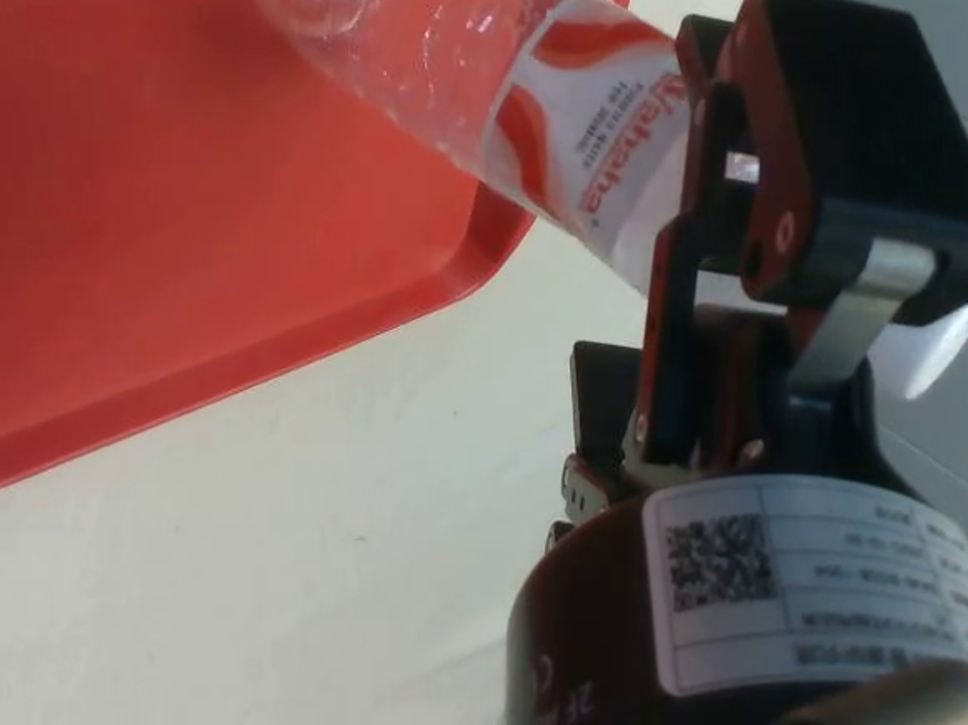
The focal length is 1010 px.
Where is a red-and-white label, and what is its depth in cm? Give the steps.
Location: (590, 117)
Endpoints: (530, 207), (646, 25)
Apparent size = √((646 − 530)² + (207 − 25)²) = 216 px
Real size ≈ 5.3 cm
Depth = focal length × real size ÷ apparent size = 1010 × 5.3 ÷ 216 = 24.8 cm
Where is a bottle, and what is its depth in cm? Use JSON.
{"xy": [505, 62], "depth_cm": 25.8}
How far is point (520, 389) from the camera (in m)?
0.621
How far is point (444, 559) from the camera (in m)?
0.680
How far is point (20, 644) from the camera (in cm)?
41.1
